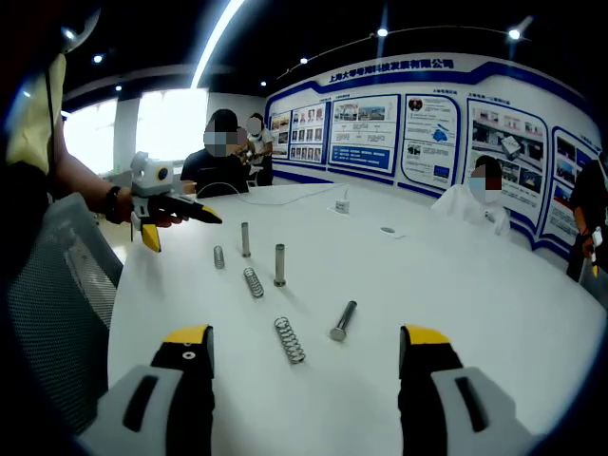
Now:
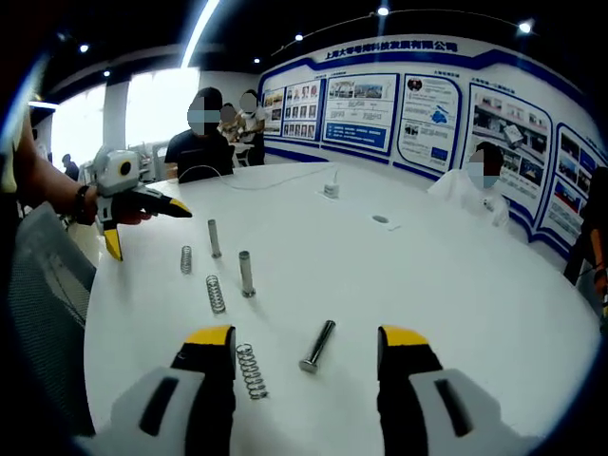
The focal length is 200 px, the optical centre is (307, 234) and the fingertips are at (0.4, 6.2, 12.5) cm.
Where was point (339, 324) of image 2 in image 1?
[359, 304]
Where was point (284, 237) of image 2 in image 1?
[305, 242]
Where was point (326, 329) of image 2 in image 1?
[349, 307]
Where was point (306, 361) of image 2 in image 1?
[337, 328]
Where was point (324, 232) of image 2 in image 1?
[339, 239]
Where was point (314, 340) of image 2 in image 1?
[340, 317]
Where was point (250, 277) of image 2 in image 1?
[282, 269]
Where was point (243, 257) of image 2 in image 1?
[279, 249]
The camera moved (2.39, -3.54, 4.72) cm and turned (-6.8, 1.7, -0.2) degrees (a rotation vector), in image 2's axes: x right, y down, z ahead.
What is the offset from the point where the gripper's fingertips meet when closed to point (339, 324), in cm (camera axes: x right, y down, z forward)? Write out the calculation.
In image 1: (359, 304)
Lens distortion: small
With the camera's turn undone = (359, 304) rotated by (6.8, -1.7, 0.2) degrees = (351, 278)
Shift in y = 278 - 324 = -46 px
Pixels from centre = 278 - 234 = 44 px
Depth = (focal length * move down - pixels from centre * move ahead) / shift = (200 * (-3.54) - 44 * 4.72) / (-46) = (-708 - 207.68) / (-46) = -915.68 / (-46) = 19.9 cm
Right of the camera ≈ 3.4 cm
Down from the camera ≈ 9.7 cm
Offset = (right, down, depth) - fingertips = (3.4, 9.7, 19.9) - (0.4, 6.2, 12.5) = (3.0, 3.5, 7.4) cm
Would the fingertips close on that exact spot? no
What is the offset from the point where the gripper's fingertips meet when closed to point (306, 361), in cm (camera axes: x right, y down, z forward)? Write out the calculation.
In image 1: (337, 328)
Lens distortion: too large to triangulate
Estimated depth ≈ 14.4 cm
Right of the camera ≈ -0.1 cm
Down from the camera ≈ 10.6 cm
Offset = (right, down, depth) - fingertips = (-0.1, 10.6, 14.4) - (0.4, 6.2, 12.5) = (-0.5, 4.4, 1.9) cm
Would the fingertips close on that exact spot? no
